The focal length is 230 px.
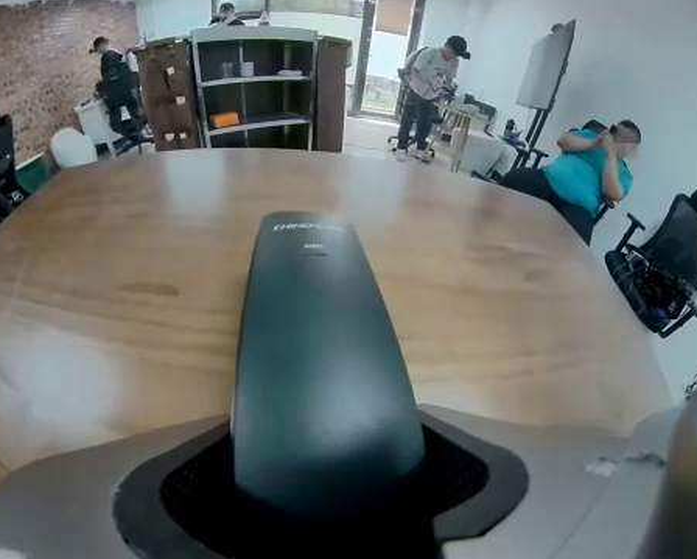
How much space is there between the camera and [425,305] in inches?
5.50

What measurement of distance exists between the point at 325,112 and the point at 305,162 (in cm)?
145.6

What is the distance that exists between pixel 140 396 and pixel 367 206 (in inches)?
8.18

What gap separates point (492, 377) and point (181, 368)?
157mm

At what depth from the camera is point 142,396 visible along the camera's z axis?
73 millimetres

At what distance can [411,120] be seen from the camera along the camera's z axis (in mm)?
2141

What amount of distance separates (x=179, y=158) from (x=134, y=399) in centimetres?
29.7

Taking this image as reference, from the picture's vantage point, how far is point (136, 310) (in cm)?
9.8

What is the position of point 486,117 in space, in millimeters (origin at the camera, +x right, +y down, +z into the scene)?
(1694, -1914, 2366)

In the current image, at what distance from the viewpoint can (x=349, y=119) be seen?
335.2 centimetres

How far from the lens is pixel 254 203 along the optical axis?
184 millimetres

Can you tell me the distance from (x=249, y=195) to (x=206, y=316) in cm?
12.9

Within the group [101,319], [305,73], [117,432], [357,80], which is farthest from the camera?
[357,80]

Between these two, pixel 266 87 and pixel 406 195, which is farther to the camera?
pixel 266 87

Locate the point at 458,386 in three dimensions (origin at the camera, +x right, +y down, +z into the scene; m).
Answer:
(0.056, 0.053, 0.108)

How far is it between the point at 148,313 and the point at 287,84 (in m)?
1.853

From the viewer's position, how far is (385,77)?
3.070 m

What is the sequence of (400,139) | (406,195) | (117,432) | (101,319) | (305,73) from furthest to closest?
1. (400,139)
2. (305,73)
3. (406,195)
4. (101,319)
5. (117,432)

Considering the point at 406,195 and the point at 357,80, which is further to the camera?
the point at 357,80

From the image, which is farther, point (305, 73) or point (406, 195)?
point (305, 73)

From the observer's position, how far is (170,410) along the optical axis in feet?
0.240

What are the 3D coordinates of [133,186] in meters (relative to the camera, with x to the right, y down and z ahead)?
(-0.232, -0.108, 0.185)

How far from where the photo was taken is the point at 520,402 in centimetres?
10.7
